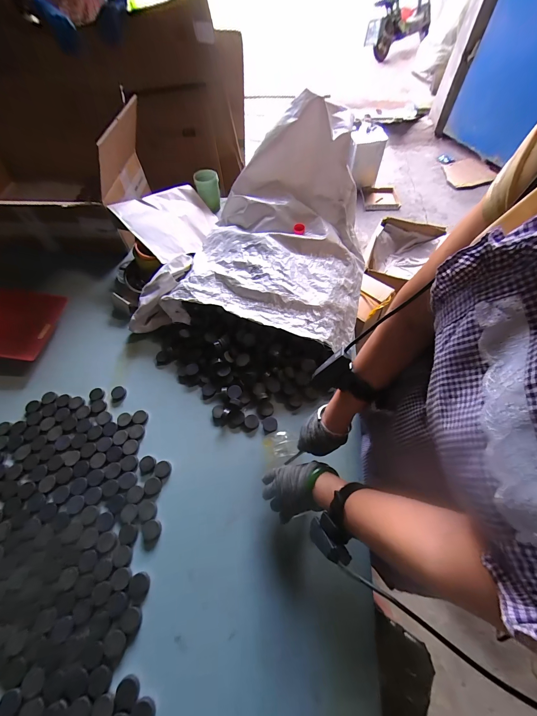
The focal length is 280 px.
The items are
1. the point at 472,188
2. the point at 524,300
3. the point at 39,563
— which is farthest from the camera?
the point at 472,188

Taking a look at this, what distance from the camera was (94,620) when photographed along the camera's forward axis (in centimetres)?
48.0

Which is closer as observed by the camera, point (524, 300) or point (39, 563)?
point (524, 300)

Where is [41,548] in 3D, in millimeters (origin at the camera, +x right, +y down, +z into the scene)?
(-427, 358, 534)

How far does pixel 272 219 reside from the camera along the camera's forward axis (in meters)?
0.82

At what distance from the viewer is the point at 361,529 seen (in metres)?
0.35

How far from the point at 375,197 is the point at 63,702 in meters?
2.71

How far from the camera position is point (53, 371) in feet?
2.40

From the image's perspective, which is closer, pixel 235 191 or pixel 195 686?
pixel 195 686

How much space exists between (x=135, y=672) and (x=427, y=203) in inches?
108.12

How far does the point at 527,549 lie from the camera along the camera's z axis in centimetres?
16.9

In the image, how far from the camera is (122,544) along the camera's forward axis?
1.756ft

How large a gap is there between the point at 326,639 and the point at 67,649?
16.62 inches

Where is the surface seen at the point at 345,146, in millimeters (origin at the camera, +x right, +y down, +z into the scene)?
(211, -581, 781)

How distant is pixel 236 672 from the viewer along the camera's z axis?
44.7 cm

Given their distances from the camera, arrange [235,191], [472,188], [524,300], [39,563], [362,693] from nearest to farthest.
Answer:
[524,300] < [362,693] < [39,563] < [235,191] < [472,188]

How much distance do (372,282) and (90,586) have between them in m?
1.45

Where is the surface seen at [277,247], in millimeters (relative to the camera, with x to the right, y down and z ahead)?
(24, -299, 767)

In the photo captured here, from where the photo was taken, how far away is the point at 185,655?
1.510 feet

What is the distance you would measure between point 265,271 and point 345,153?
418mm

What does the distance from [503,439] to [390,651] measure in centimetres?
68.6

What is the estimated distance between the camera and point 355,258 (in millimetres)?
791

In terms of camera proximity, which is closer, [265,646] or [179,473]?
[265,646]
